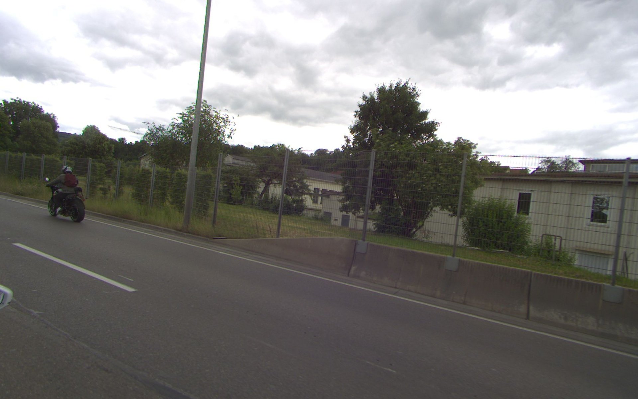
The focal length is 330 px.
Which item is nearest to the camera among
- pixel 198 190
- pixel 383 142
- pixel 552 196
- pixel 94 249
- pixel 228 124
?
pixel 94 249

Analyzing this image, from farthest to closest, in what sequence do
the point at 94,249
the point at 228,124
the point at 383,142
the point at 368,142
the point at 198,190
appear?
the point at 228,124
the point at 368,142
the point at 383,142
the point at 198,190
the point at 94,249

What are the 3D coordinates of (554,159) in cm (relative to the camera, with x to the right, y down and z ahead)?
(425, -86, 595)

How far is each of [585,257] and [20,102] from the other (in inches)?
3837

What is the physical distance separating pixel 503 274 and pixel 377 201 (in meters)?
12.6

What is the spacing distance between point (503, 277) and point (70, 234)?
9994 millimetres

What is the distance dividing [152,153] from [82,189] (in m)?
35.6

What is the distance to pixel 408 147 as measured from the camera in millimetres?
14587

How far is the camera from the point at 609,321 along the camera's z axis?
5.41 meters

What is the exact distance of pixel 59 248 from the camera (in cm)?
661

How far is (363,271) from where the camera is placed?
7.41 metres

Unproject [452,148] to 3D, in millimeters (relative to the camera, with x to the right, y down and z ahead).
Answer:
(5664, -2474, 14074)

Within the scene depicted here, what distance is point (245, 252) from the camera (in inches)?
352

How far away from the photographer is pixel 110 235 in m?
8.84

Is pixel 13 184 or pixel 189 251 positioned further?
pixel 13 184

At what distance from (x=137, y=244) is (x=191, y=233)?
2.19 meters

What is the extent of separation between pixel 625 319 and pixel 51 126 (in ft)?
262

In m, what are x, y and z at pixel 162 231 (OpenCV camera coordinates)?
(-5.13, 0.71, 10.62)

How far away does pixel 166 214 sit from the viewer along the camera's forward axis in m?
12.2

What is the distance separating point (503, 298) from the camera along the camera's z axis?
241 inches

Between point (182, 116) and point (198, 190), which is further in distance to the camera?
point (182, 116)

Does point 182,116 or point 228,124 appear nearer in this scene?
point 182,116

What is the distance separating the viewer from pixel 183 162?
4475 cm
